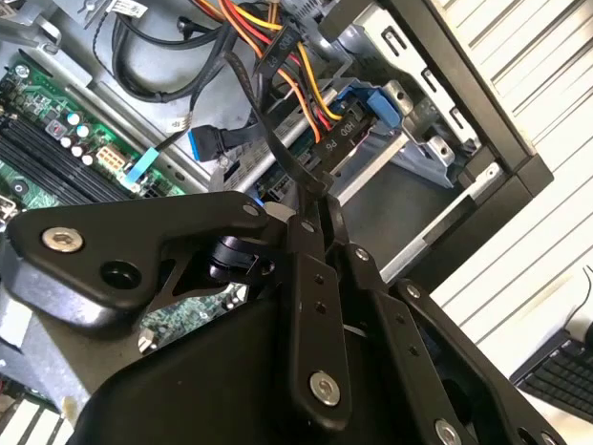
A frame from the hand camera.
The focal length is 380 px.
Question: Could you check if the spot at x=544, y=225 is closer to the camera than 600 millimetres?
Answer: yes

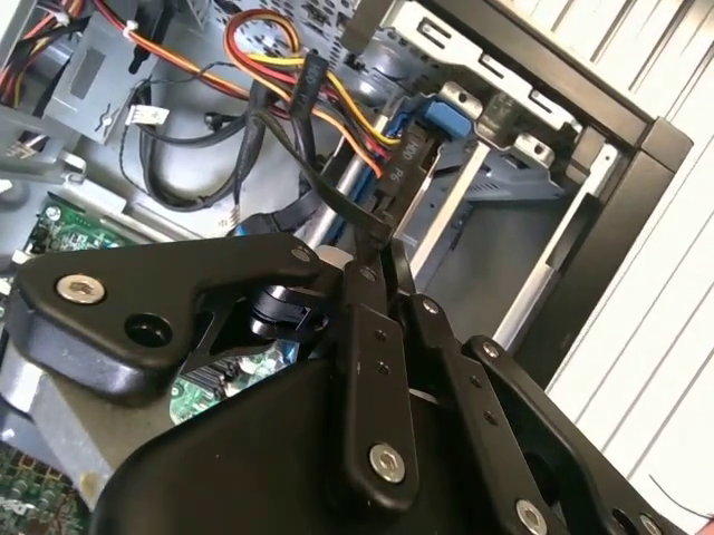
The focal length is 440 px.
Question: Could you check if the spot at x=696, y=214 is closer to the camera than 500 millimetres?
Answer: yes

